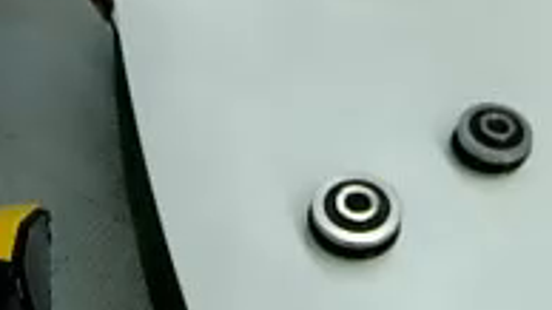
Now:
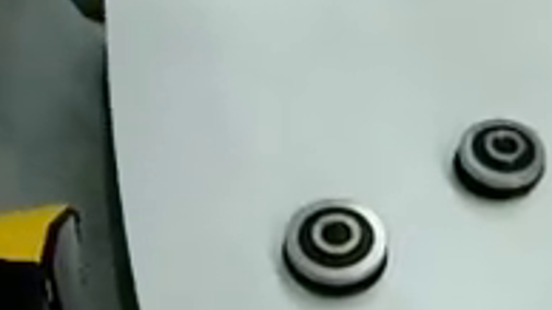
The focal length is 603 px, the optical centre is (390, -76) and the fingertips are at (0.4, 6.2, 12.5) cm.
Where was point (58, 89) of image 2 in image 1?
[74, 78]
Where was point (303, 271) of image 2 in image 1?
[327, 235]
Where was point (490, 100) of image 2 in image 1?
[480, 85]
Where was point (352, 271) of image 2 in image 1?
[371, 236]
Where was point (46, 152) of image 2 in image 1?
[71, 134]
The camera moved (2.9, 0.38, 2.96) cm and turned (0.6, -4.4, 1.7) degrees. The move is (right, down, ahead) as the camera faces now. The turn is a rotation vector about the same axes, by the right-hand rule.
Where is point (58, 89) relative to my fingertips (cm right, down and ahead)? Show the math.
In image 1: (74, 78)
Lens distortion: too large to triangulate
Depth ≈ 28.1 cm
Right of the camera ≈ -17.9 cm
Down from the camera ≈ 8.9 cm
Offset = (right, down, depth) - fingertips = (-17.9, 8.9, 28.1) - (0.4, 6.2, 12.5) = (-18.3, 2.7, 15.6) cm
Would the fingertips close on that exact spot? no
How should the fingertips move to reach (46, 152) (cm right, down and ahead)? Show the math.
In image 1: (71, 134)
Lens distortion: too large to triangulate
Depth ≈ 24.3 cm
Right of the camera ≈ -16.6 cm
Down from the camera ≈ 11.1 cm
Offset = (right, down, depth) - fingertips = (-16.6, 11.1, 24.3) - (0.4, 6.2, 12.5) = (-17.0, 4.9, 11.8) cm
Would the fingertips close on that exact spot? no
